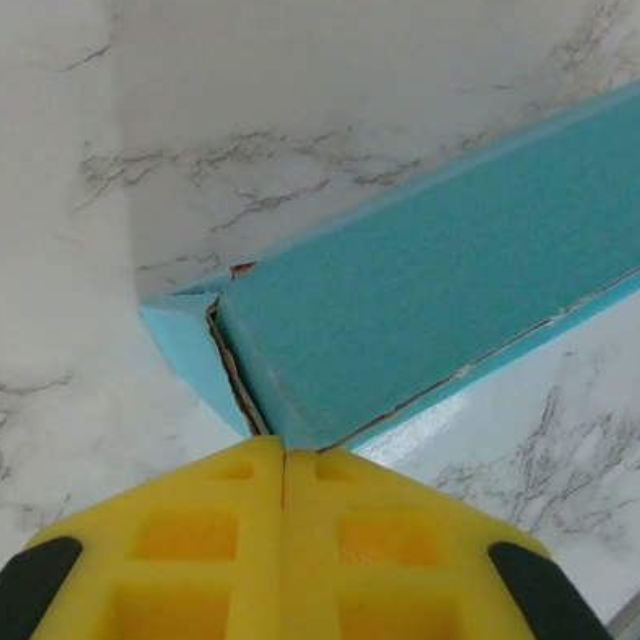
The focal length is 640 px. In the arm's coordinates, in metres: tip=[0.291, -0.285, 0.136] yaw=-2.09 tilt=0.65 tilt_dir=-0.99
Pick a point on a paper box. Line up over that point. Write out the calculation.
Paper box: pixel (508, 271)
Going straight down, the gripper lands at: (164, 382)
Offset right in the image ≈ 0.033 m
Offset up in the image ≈ 0.031 m
Image right, in the arm's axes = (cos(yaw), sin(yaw)) = (cos(-2.09), sin(-2.09)) = (-0.496, -0.868)
Image up, in the arm's axes = (-sin(yaw), cos(yaw)) = (0.868, -0.496)
Move = offset right × image right + offset up × image up = 0.033 × (-0.496, -0.868) + 0.031 × (0.868, -0.496) = (0.011, -0.044) m
Goal = tip + move = (0.291, -0.285) + (0.011, -0.044) = (0.302, -0.329) m
Distance to move = √(0.011² + (-0.044)²) = 0.045 m
Already lined up (within 0.02 m)? 0.045 ≥ 0.02, so no
